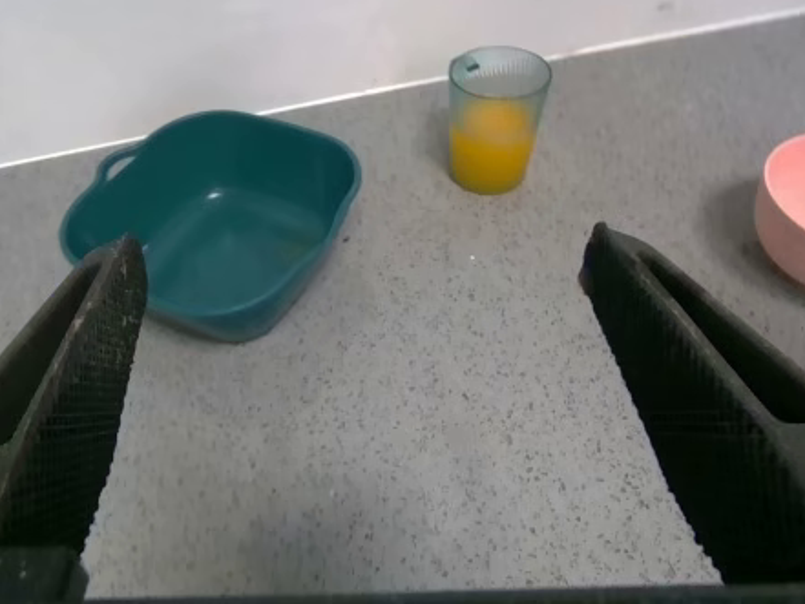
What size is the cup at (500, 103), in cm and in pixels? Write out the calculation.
Physical size ≈ 13.0 cm
Edge pixels: (500, 46), (500, 192)
Size in the image = 192 - 46 = 146 px
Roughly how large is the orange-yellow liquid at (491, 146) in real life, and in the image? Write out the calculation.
Physical size ≈ 6.9 cm
Edge pixels: (451, 146), (532, 146)
Size in the image = 532 - 451 = 81 px
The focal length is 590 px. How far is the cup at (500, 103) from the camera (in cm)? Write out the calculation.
Depth = focal length × physical size / size in the image = 590 × 13.0 / 146 = 52.5 cm
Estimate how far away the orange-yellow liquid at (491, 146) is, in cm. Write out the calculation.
Depth = focal length × physical size / size in the image = 590 × 6.9 / 81 = 50.3 cm
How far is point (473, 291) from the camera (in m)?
0.48
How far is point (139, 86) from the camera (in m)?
0.63
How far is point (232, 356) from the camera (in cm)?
45.7
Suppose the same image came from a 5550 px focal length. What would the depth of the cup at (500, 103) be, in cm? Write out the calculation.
Depth = focal length × physical size / size in the image = 5550 × 13.0 / 146 = 494.2 cm
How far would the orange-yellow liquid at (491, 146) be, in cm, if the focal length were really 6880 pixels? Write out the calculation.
Depth = focal length × physical size / size in the image = 6880 × 6.9 / 81 = 586.1 cm
